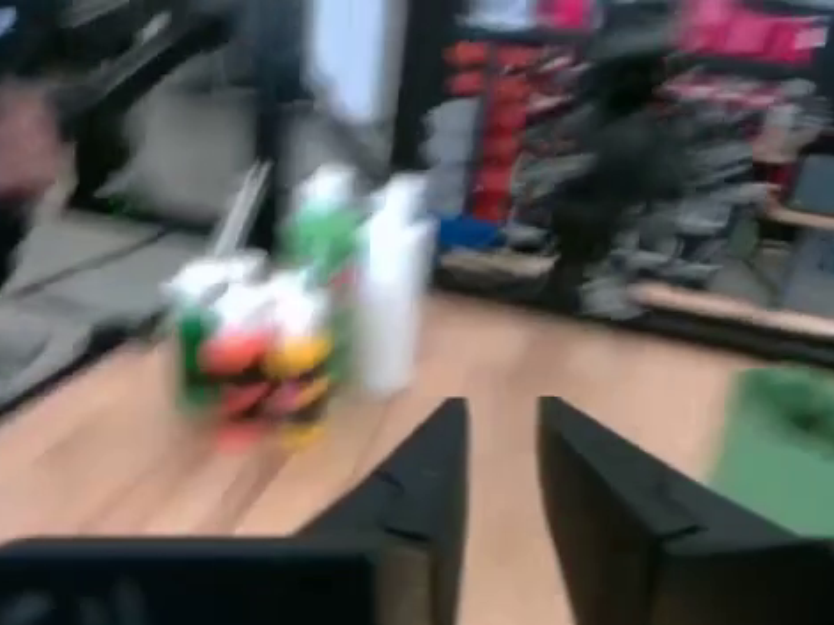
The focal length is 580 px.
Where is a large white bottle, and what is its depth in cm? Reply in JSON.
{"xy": [395, 262], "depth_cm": 41.3}
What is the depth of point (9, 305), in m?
2.136
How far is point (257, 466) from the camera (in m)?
0.367
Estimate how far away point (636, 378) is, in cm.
54.5
